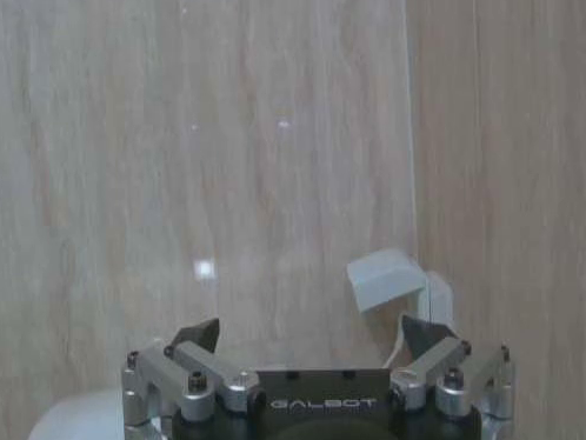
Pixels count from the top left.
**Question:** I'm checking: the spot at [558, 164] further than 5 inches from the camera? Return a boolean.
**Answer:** True

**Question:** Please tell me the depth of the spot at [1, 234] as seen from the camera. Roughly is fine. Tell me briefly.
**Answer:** About 28 inches.

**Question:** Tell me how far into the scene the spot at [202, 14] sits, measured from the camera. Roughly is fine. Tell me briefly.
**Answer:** About 27 inches.

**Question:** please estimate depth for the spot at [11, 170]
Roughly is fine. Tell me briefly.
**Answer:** Its depth is about 28 inches.

